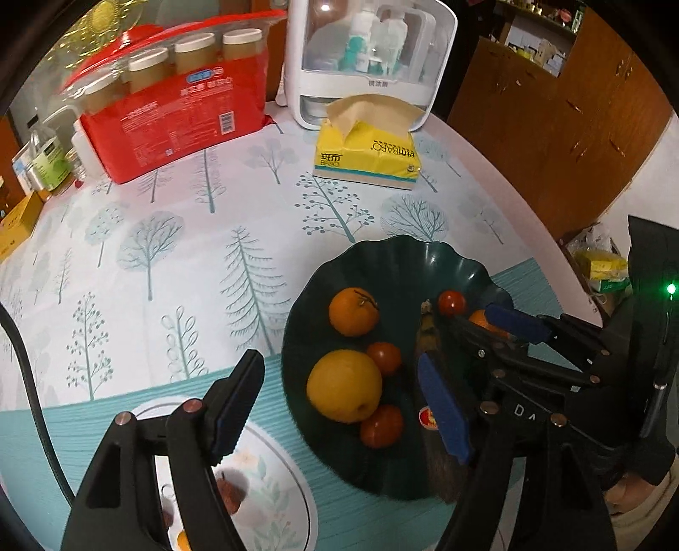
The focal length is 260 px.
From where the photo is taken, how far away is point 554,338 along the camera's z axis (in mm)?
139

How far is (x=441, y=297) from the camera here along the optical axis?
23.3 cm

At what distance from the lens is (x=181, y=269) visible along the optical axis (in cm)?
23.5

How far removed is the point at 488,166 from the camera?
41.9 centimetres

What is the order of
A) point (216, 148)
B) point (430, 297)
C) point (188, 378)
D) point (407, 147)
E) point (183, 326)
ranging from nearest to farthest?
1. point (188, 378)
2. point (183, 326)
3. point (430, 297)
4. point (407, 147)
5. point (216, 148)

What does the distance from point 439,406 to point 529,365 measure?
6.0 cm

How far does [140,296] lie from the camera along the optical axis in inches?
8.42

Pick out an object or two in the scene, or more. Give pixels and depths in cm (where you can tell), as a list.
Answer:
- round table (178,271): 23.4 cm
- white organiser (369,55)
- red jar pack (178,101): 23.3 cm
- tissue pack (366,155): 28.6 cm

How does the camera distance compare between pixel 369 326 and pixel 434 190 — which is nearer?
pixel 369 326

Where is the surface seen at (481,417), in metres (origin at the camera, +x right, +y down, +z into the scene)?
(0.046, 0.042, 0.068)

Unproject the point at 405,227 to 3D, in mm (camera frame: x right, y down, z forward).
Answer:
(80, -71, 297)

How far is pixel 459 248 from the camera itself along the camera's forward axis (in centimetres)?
29.4

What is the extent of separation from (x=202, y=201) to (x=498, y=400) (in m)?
0.345

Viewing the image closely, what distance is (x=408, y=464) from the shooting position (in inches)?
6.58

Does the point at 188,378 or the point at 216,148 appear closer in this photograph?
the point at 188,378

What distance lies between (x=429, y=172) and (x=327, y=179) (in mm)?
166

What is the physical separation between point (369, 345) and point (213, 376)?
0.134m

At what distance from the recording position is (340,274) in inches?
9.07
